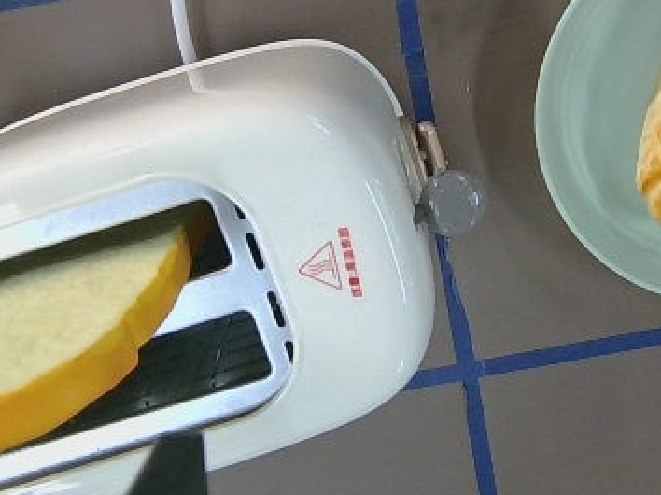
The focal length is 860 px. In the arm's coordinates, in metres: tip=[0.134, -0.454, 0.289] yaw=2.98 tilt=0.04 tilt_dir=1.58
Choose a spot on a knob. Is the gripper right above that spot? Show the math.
Knob: pixel (452, 202)
Spot straight below the gripper: (431, 236)
Error right in the image ≈ 0.008 m
Error up in the image ≈ 0.011 m
Image right, in the arm's axes = (cos(yaw), sin(yaw)) = (cos(2.98), sin(2.98)) = (-0.987, 0.161)
Image up, in the arm's axes = (-sin(yaw), cos(yaw)) = (-0.161, -0.987)
Move = error right × image right + error up × image up = 0.008 × (-0.987, 0.161) + 0.011 × (-0.161, -0.987) = (-0.010, -0.010) m
Target = tip + move = (0.134, -0.454) + (-0.010, -0.010) = (0.124, -0.464) m
Length of the move = √((-0.010)² + (-0.010)²) = 0.014 m
Lined up (within 0.02 m)? 0.014 < 0.02, so yes
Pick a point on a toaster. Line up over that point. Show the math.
Toaster: pixel (305, 170)
Spot straight below the gripper: (431, 236)
Error right in the image ≈ -0.042 m
Error up in the image ≈ 0.030 m
Image right, in the arm's axes = (cos(yaw), sin(yaw)) = (cos(2.98), sin(2.98)) = (-0.987, 0.161)
Image up, in the arm's axes = (-sin(yaw), cos(yaw)) = (-0.161, -0.987)
Move = error right × image right + error up × image up = -0.042 × (-0.987, 0.161) + 0.030 × (-0.161, -0.987) = (0.037, -0.036) m
Target = tip + move = (0.134, -0.454) + (0.037, -0.036) = (0.171, -0.490) m
Length of the move = √(0.037² + (-0.036)²) = 0.052 m
Lined up before moving (within 0.02 m)? 0.052 ≥ 0.02, so no
